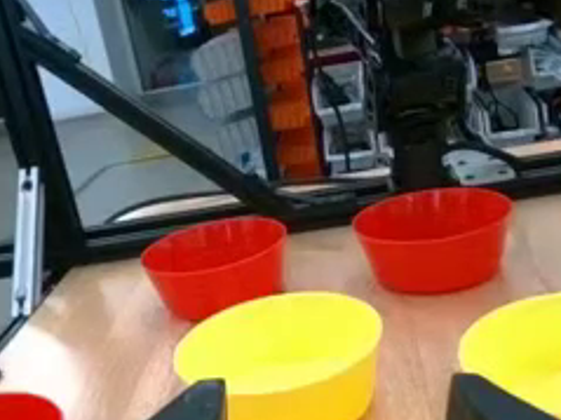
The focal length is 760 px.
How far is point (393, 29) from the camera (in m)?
0.64
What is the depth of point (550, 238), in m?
0.61
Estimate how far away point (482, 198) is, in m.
0.60
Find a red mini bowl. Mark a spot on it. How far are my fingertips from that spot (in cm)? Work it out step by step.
Where the fingertips would meet: pixel (330, 405), depth ≈ 10.9 cm
Red mini bowl: pixel (428, 247), depth ≈ 52.6 cm
Ahead = object depth − fingertip depth = 52.6 − 10.9 = 41.7 cm
Right of the fingertips ≈ 10.9 cm
Down from the fingertips ≈ -3.8 cm
Distance = √(ahead² + right² + down²) = √(41.7² + 10.9² + (-3.8)²) = 43.3 cm
